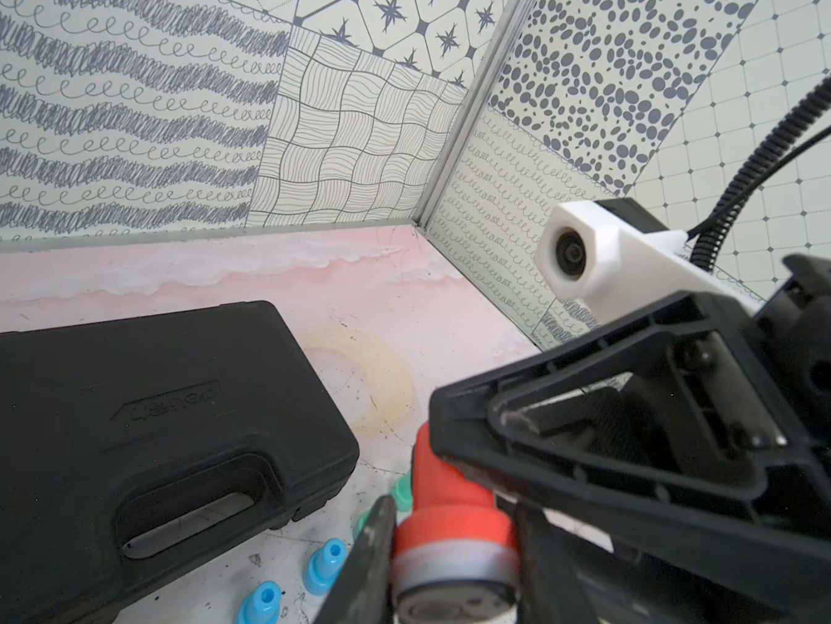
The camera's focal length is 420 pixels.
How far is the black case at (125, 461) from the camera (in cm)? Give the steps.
Actual size ~ 18.2 cm
Edges: (108, 321), (143, 595)
Apparent size = sqrt((143 - 108)**2 + (595 - 321)**2) = 276 px
Distance = focal length * actual size / apparent size = 420 * 18.2 / 276 = 27.7 cm
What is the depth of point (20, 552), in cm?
20.9
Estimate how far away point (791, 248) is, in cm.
56.9
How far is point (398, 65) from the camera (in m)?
0.652
